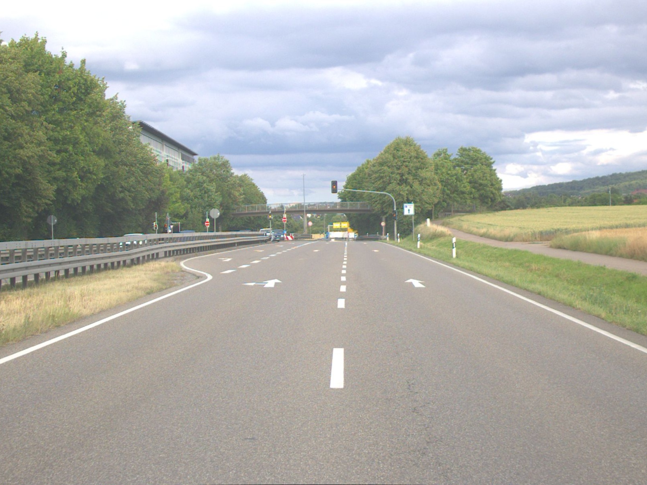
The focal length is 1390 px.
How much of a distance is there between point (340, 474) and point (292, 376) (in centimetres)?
534

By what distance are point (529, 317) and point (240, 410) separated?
37.9 feet

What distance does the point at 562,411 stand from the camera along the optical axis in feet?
36.9

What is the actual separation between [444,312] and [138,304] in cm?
570

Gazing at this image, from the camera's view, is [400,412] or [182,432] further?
[400,412]

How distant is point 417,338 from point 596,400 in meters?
6.17

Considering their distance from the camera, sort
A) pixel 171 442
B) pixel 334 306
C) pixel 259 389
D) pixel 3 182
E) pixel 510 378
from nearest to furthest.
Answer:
pixel 171 442 < pixel 259 389 < pixel 510 378 < pixel 334 306 < pixel 3 182

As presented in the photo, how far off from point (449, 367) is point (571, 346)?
3.05 meters

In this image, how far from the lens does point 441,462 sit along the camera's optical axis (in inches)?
346

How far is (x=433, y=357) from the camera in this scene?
50.8ft

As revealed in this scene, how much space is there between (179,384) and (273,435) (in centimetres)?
315

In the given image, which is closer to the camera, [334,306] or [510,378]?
[510,378]

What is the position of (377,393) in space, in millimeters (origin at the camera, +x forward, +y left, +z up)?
(12323, -479, -1331)

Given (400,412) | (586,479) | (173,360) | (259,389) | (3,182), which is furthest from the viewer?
(3,182)

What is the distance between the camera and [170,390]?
12.4 metres

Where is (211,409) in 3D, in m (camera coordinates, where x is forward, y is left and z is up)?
(11.12, 0.90, -1.33)

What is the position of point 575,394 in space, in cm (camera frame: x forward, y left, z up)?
(1219, -221, -133)

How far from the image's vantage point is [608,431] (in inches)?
398

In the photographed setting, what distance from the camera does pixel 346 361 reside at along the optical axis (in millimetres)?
15007

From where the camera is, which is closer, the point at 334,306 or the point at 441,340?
the point at 441,340

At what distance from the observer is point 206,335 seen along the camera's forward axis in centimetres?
1828

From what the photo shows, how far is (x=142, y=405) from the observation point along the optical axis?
1133 centimetres

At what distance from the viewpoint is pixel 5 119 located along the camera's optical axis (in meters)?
64.1
